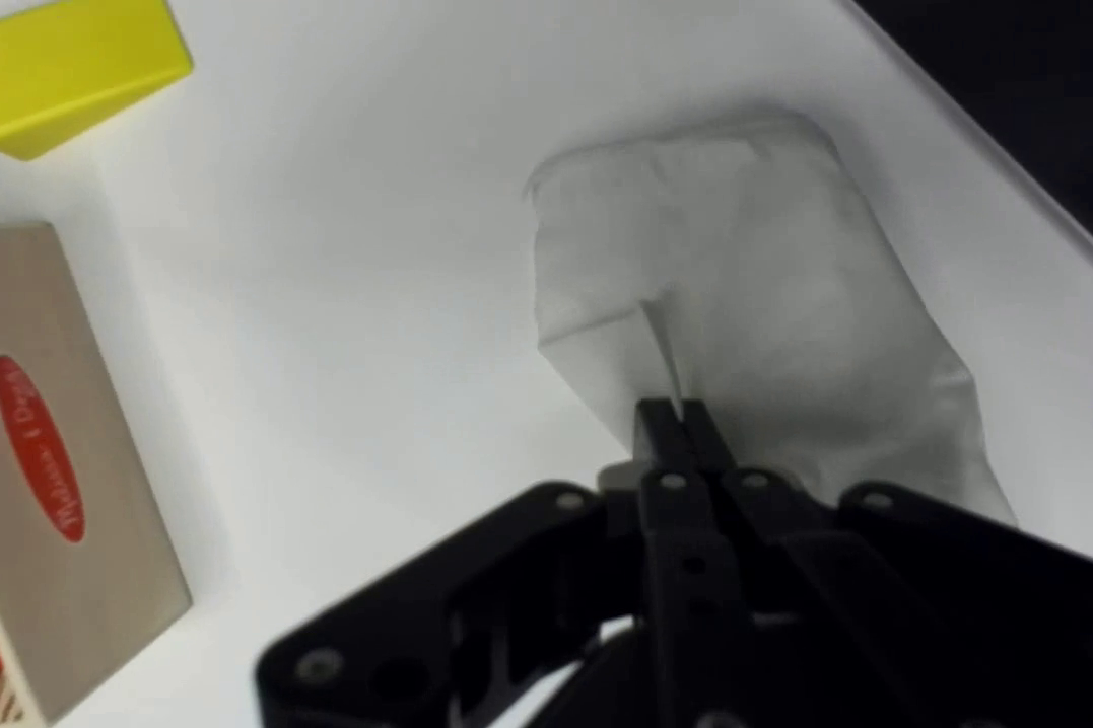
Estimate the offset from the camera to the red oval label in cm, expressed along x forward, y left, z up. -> (20.5, 13.6, -2.2)
